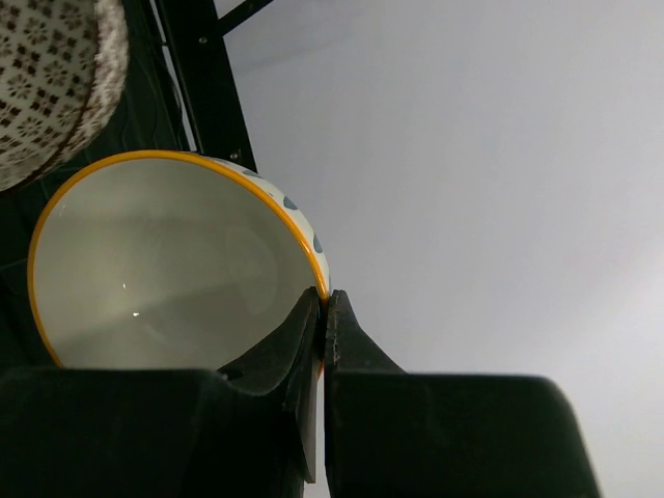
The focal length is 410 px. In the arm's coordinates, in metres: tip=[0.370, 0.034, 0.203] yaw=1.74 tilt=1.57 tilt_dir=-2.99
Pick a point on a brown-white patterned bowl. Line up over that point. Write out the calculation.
Brown-white patterned bowl: pixel (63, 47)
Spot straight below the gripper: (126, 326)
Gap right in the picture ≈ -0.079 m
Gap up in the picture ≈ 0.085 m
Picture right, in the arm's axes = (cos(yaw), sin(yaw)) = (cos(1.74), sin(1.74)) = (-0.168, 0.986)
Picture up, in the arm's axes = (-sin(yaw), cos(yaw)) = (-0.986, -0.168)
Move = gap right · picture right + gap up · picture up = -0.079 · (-0.168, 0.986) + 0.085 · (-0.986, -0.168) = (-0.071, -0.092) m
Target = tip + move = (0.370, 0.034) + (-0.071, -0.092) = (0.299, -0.058) m
Distance to move = √((-0.071)² + (-0.092)²) = 0.116 m
Already lined up (within 0.02 m)? 0.116 ≥ 0.02, so no
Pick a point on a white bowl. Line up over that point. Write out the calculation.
White bowl: pixel (169, 258)
Spot straight below the gripper: (126, 326)
Gap right in the picture ≈ -0.010 m, ignoring height (the point only appears right of the landing spot because of the viewpoint)
Gap up in the picture ≈ 0.022 m
Picture right, in the arm's axes = (cos(yaw), sin(yaw)) = (cos(1.74), sin(1.74)) = (-0.168, 0.986)
Picture up, in the arm's axes = (-sin(yaw), cos(yaw)) = (-0.986, -0.168)
Move = gap right · picture right + gap up · picture up = -0.010 · (-0.168, 0.986) + 0.022 · (-0.986, -0.168) = (-0.020, -0.014) m
Target = tip + move = (0.370, 0.034) + (-0.020, -0.014) = (0.350, 0.020) m
Distance to move = √((-0.020)² + (-0.014)²) = 0.024 m
Already lined up (within 0.02 m)? 0.024 ≥ 0.02, so no
